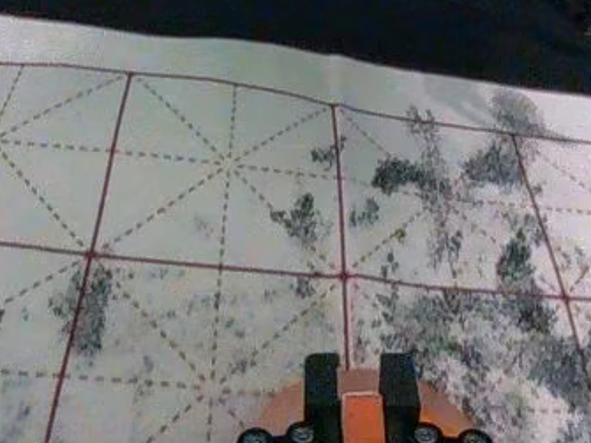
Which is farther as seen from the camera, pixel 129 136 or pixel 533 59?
pixel 533 59

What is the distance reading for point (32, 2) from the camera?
0.351 m

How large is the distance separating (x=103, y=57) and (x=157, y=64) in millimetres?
26

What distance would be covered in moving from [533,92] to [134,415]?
10.81 inches

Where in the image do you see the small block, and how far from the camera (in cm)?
[364, 433], 15.6 cm

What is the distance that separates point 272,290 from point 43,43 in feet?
0.559

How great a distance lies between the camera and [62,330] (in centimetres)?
24.9

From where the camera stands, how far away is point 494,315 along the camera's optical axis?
287 mm

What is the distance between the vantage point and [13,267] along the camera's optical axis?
0.854ft

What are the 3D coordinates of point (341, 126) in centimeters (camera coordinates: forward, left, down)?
(33.5, -2.2, -4.7)

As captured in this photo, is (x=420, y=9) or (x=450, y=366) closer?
(x=450, y=366)

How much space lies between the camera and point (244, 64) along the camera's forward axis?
0.349 metres

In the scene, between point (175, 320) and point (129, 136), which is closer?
point (175, 320)

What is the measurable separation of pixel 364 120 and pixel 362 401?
0.205 metres

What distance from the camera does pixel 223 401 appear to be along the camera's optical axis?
24.4 cm

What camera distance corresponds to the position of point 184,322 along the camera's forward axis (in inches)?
10.20

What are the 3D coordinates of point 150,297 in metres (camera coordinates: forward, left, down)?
(0.263, 0.053, 0.027)

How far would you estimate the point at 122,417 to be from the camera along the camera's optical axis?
0.235 m
